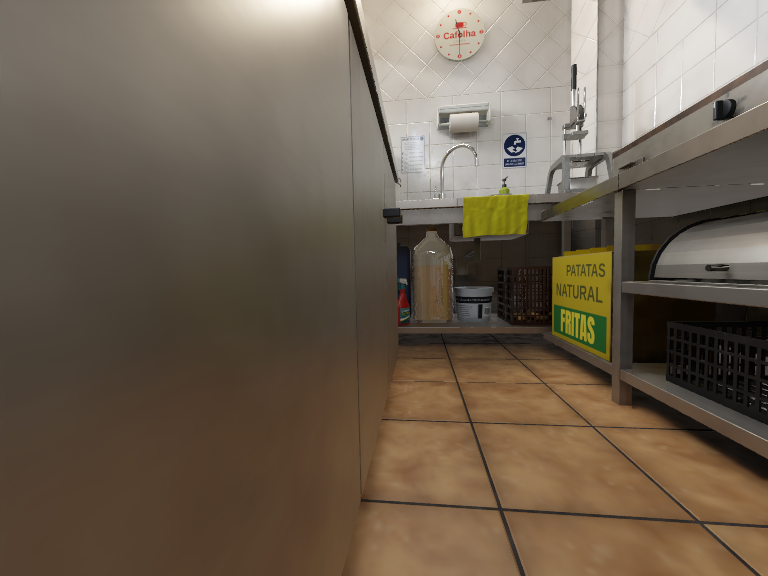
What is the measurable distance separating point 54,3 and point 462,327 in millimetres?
1693

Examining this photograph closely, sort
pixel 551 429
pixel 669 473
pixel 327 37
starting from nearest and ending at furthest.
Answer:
pixel 327 37 < pixel 669 473 < pixel 551 429

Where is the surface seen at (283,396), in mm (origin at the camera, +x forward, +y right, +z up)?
(209, -68, -73)

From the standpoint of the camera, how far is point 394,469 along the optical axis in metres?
0.70

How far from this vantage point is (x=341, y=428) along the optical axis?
35.7 centimetres

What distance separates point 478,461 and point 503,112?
7.174 ft

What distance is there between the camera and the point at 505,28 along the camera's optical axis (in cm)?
206.2

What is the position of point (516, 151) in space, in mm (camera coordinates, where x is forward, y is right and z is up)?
(2093, 900, 927)

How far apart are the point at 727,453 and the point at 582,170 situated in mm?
1749

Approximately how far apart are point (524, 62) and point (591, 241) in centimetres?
127.5

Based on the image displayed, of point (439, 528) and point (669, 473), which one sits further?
point (669, 473)

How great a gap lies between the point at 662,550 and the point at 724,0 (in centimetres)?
195.6

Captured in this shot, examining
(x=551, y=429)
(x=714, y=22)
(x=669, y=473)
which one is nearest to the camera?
(x=669, y=473)

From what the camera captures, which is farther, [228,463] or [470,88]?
[470,88]

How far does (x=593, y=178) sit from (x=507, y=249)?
65.4cm

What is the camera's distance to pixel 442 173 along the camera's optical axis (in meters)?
1.95

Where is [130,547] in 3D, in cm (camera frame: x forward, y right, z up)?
(9.8, -8.1, -8.3)

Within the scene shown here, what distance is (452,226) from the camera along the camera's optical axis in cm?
177.7

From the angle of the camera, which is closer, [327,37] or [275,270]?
[275,270]

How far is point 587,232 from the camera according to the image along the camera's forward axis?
6.402 ft

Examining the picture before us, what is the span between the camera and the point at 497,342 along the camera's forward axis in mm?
1887

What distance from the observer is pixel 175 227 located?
11.8 centimetres

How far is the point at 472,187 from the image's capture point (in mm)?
2141
